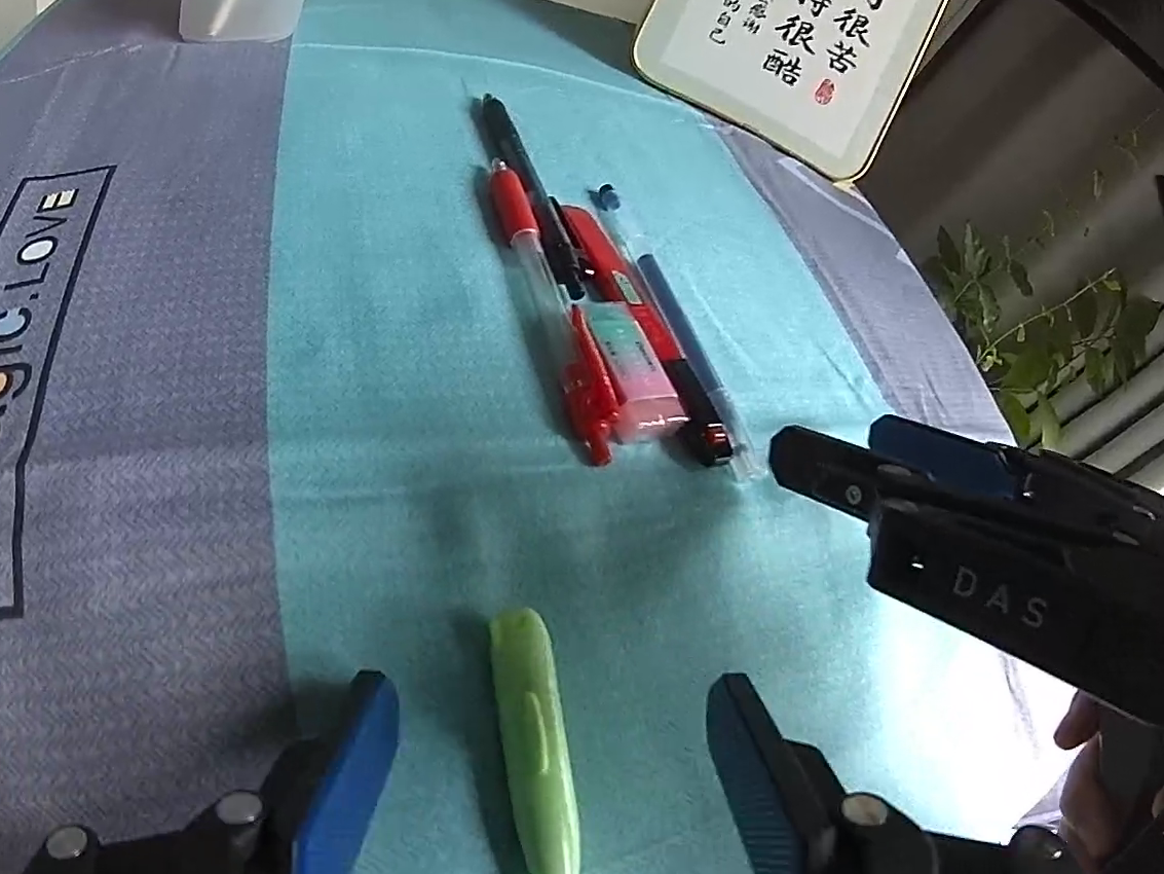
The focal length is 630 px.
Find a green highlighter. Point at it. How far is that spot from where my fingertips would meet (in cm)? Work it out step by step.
Where the fingertips would meet: at (560, 689), depth ≈ 13.1 cm
Green highlighter: at (520, 645), depth ≈ 13.2 cm
Ahead = object depth − fingertip depth = 13.2 − 13.1 = 0.1 cm
Right of the fingertips ≈ -0.9 cm
Down from the fingertips ≈ -0.9 cm
Straight-line distance = √(ahead² + right² + down²) = √(0.1² + (-0.9)² + (-0.9)²) = 1.3 cm
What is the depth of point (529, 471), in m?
0.164
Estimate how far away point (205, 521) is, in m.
0.123
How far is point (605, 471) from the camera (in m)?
0.174
